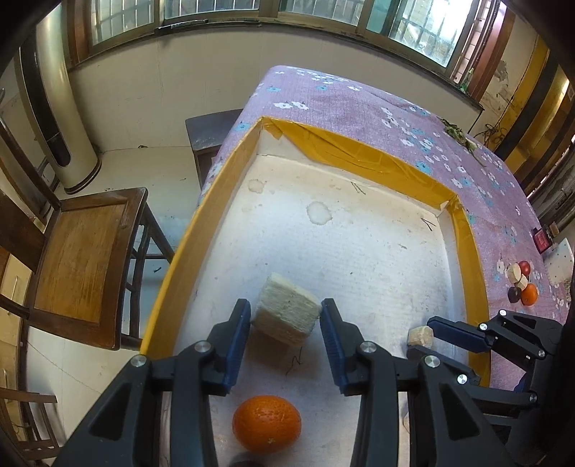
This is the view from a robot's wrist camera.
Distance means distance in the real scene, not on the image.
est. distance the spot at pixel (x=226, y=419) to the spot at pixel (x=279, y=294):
8.2 centimeters.
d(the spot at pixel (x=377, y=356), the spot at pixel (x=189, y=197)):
123.3 centimeters.
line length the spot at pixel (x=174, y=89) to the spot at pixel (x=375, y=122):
121.8 centimeters.
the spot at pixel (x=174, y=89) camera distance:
91.4 centimeters.
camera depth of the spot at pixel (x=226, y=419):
9.6 centimeters.
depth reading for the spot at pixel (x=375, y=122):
30.6 centimeters.
